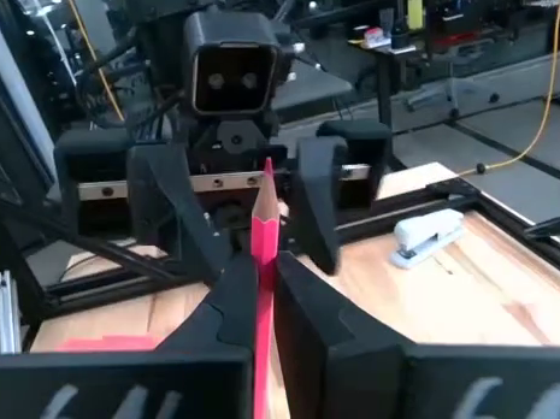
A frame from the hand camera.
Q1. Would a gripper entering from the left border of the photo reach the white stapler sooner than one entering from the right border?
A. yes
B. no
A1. B

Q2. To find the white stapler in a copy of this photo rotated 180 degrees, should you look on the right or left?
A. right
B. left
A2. B

